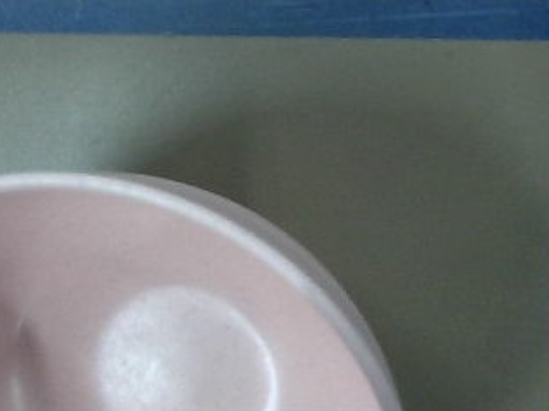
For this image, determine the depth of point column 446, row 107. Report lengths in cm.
17.9 cm

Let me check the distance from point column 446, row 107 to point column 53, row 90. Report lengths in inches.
3.7 in

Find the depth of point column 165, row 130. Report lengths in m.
0.194 m

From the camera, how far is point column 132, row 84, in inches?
7.6 in

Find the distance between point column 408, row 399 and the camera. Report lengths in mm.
195 mm

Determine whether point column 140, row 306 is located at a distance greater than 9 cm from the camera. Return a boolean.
true

